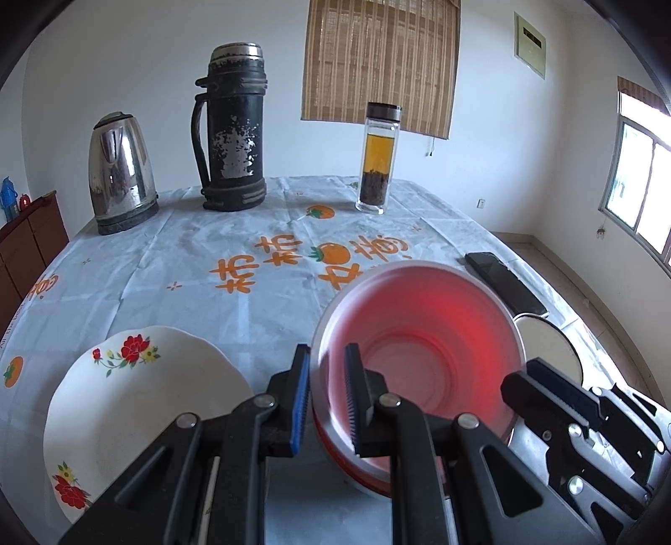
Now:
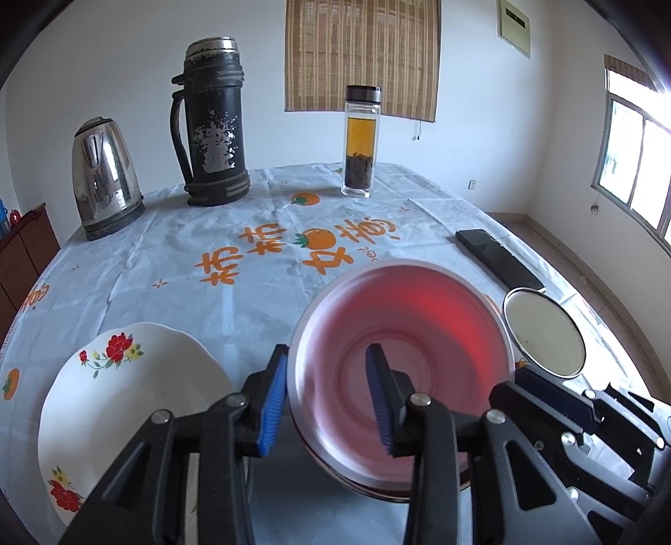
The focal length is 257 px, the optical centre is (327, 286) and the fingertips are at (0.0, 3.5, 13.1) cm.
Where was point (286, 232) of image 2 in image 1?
[301, 244]
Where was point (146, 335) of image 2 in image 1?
[164, 339]
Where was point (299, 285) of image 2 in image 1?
[314, 298]
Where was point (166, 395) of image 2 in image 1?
[182, 399]
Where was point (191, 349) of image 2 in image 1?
[210, 354]
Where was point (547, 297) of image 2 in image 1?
[549, 322]
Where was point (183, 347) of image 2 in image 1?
[201, 352]
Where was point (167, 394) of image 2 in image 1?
[183, 398]
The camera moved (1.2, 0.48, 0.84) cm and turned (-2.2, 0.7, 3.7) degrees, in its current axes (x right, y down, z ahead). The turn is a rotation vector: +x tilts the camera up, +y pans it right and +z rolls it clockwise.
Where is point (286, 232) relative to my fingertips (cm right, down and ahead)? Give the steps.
Same point in image 1: (301, 244)
Lens distortion: small
Without the rotation = (301, 244) rotated by (2.2, -0.7, -3.7) degrees = (295, 236)
Disparity in x = 295 - 286 = 9 px, too small to triangulate
Estimated depth ≈ 34.4 cm
Right of the camera ≈ -5.7 cm
Down from the camera ≈ -7.4 cm
Offset = (right, down, depth) - fingertips = (-5.7, -7.4, 34.4) - (0.0, 3.5, 13.1) = (-5.7, -10.9, 21.3) cm
Between the fingers? no
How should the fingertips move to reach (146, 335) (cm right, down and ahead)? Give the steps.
Same point in image 1: (164, 339)
Lens distortion: too large to triangulate
Estimated depth ≈ 15.0 cm
Right of the camera ≈ -13.1 cm
Down from the camera ≈ 3.5 cm
Offset = (right, down, depth) - fingertips = (-13.1, 3.5, 15.0) - (0.0, 3.5, 13.1) = (-13.1, 0.0, 1.9) cm
Between the fingers? no
